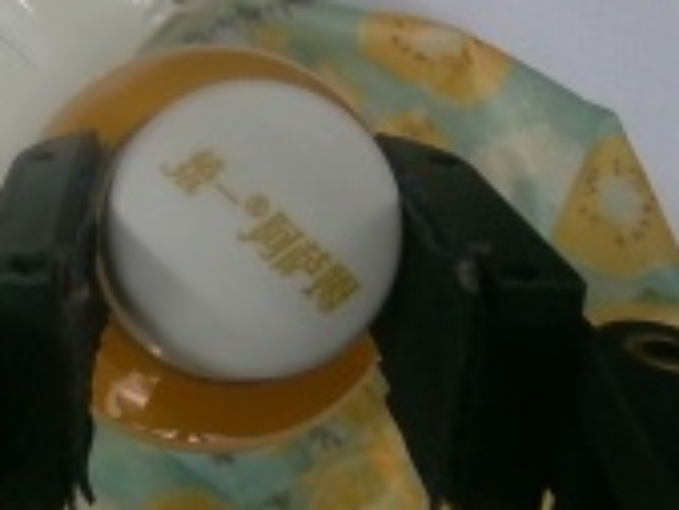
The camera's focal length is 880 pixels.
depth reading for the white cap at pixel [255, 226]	9.2 cm
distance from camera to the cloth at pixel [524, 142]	27.3 cm
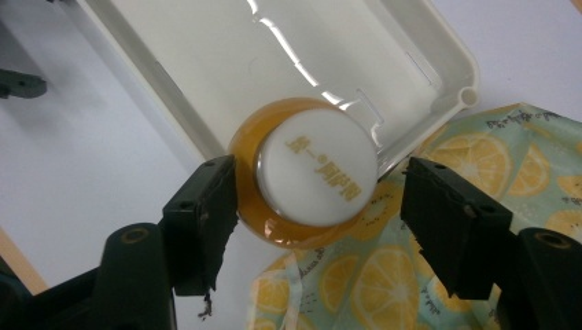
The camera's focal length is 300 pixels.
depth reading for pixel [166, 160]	23.7 cm
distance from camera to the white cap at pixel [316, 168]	9.6 cm
